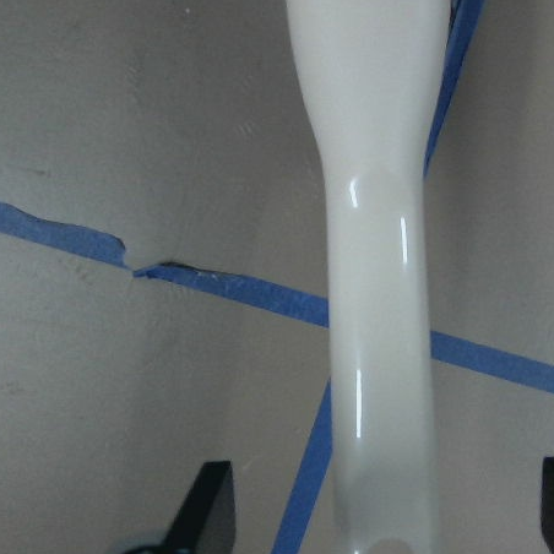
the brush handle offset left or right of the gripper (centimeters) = left 0.6
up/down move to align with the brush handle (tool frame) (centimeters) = up 11.4
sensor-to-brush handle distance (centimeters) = 12.7
